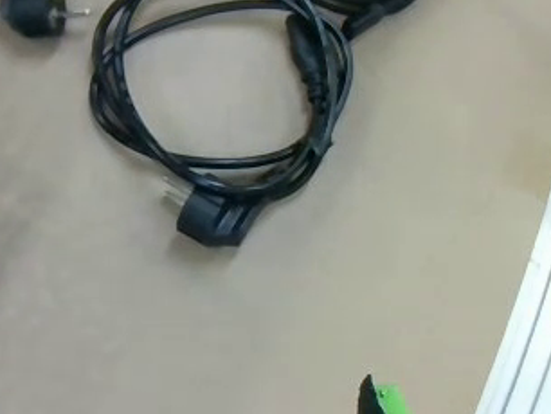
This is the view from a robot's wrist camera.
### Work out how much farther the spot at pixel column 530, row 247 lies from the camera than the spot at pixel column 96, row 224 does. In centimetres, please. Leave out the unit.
6.5

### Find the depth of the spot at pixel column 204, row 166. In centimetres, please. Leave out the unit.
37.6

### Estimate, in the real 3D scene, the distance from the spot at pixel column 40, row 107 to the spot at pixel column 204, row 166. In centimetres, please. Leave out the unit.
10.6

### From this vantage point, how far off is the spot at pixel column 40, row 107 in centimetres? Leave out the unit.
37.1

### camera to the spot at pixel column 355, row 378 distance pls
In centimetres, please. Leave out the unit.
37.5

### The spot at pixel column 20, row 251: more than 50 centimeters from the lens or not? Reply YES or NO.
NO.

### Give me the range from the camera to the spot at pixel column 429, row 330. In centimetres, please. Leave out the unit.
39.4

